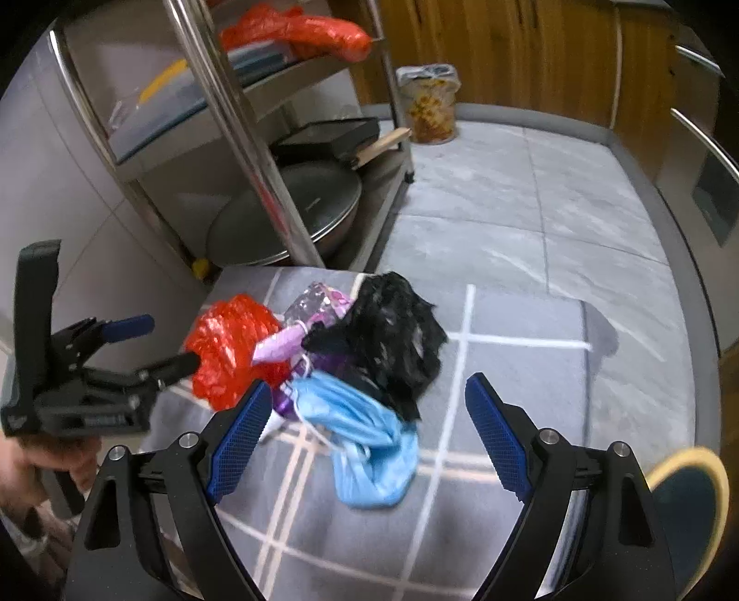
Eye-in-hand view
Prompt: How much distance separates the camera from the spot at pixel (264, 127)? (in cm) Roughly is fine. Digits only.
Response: 69

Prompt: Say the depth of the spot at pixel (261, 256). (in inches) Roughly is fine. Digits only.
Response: 16

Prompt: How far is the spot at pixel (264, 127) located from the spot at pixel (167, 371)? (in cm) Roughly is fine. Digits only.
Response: 81

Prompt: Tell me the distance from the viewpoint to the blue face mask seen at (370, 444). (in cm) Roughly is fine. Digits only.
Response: 19

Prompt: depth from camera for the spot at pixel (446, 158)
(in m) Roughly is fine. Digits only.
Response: 0.88

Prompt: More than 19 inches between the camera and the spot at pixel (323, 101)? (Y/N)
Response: Y

